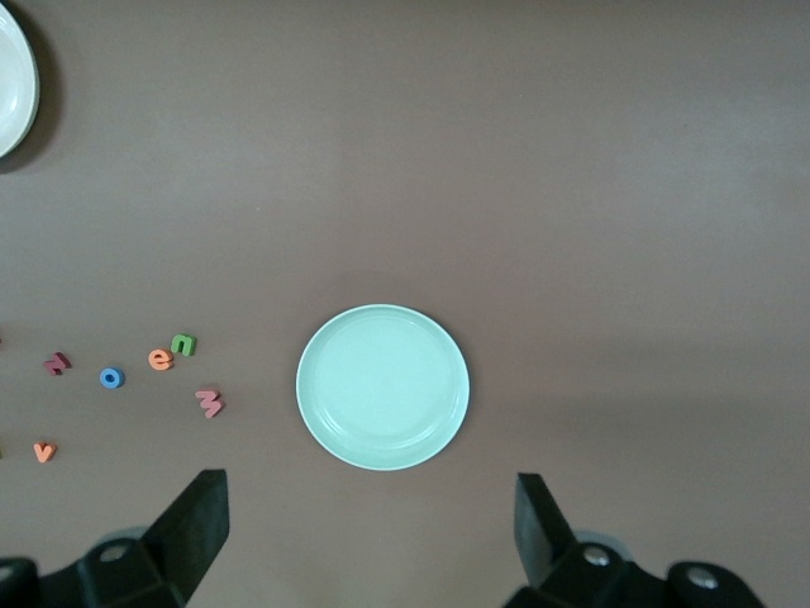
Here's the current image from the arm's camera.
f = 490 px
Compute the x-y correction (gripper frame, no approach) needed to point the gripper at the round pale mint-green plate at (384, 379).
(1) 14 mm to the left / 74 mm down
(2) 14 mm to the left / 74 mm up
(1)
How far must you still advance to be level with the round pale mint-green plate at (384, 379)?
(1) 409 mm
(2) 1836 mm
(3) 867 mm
(1)
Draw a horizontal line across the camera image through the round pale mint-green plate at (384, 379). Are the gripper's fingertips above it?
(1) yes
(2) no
(2)
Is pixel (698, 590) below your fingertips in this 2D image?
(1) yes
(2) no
(1)
